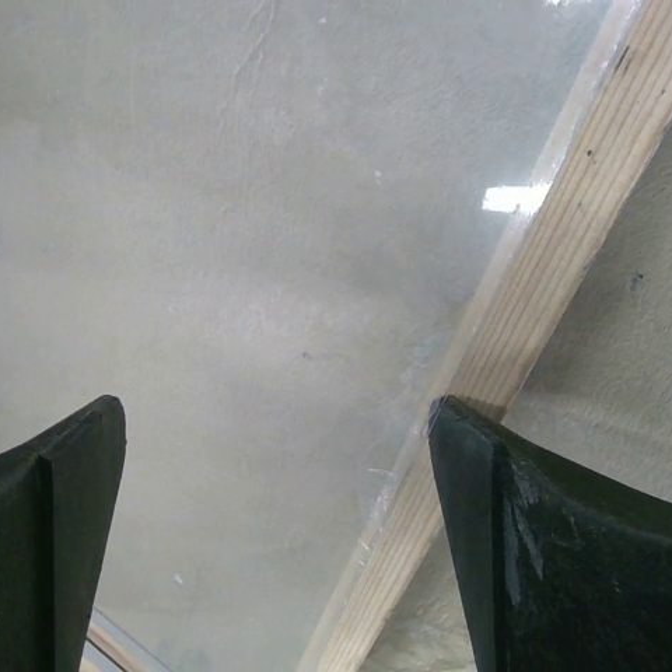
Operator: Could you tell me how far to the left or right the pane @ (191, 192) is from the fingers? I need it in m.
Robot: That's 0.028 m left.
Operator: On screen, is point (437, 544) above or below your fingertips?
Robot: In the image, point (437, 544) is below the fingertips.
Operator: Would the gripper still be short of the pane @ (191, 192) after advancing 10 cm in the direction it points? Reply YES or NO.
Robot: NO.
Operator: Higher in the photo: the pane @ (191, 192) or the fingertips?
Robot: In the photo, the pane @ (191, 192) appears higher than the fingertips.
